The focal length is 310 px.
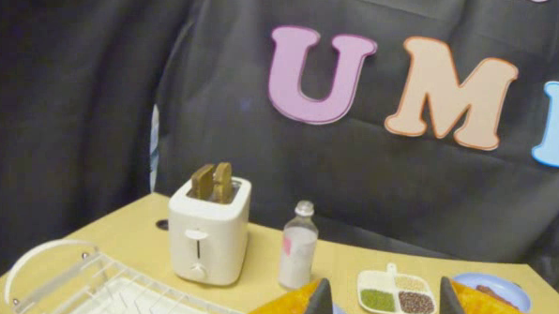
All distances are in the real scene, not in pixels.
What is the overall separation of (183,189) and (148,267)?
20.6cm

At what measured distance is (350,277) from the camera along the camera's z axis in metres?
0.61

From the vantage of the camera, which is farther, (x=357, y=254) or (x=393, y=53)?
(x=393, y=53)

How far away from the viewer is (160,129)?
1053mm

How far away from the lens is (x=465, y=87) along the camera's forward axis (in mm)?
738

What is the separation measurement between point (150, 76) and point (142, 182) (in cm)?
41.8

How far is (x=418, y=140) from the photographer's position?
79.6 cm

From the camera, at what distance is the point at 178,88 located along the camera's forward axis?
101.2cm

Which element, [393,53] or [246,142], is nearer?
[393,53]

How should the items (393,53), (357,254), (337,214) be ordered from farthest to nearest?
1. (337,214)
2. (393,53)
3. (357,254)

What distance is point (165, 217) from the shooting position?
78.7 cm

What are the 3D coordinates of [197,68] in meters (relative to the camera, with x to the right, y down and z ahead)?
(-0.298, -0.327, 0.980)

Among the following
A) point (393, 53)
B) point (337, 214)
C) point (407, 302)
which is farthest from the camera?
point (337, 214)

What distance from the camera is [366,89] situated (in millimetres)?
826

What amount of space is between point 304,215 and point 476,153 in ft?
1.89

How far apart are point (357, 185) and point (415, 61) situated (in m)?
0.45

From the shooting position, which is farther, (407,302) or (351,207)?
(351,207)

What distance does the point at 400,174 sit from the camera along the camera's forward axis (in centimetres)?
82.3

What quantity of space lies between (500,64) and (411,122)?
35.4 centimetres

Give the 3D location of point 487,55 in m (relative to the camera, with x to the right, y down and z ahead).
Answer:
(0.583, -0.362, 0.709)

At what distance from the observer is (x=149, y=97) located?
39.28 inches

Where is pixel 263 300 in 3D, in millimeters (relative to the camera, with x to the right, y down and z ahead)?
(-53, 299, 520)

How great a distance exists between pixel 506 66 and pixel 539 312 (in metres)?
0.81
